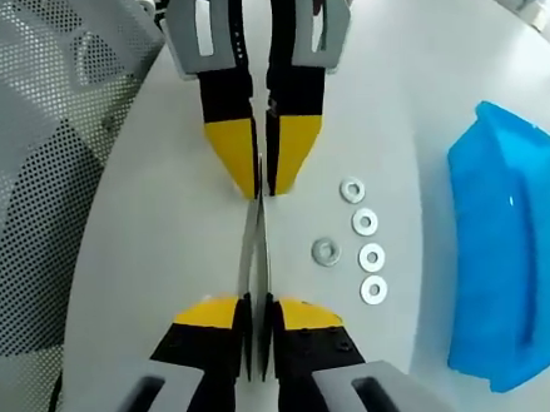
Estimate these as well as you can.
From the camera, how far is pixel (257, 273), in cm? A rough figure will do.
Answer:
About 13 centimeters.
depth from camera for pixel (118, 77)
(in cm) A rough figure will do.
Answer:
17 centimeters, roughly.
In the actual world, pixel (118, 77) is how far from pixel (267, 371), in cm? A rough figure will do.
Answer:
About 23 centimeters, straight-line.
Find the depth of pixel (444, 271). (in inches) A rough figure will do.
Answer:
The depth is 5 inches.
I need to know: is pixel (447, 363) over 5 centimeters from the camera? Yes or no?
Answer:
yes
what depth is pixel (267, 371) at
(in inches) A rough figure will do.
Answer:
Looks like 5 inches.
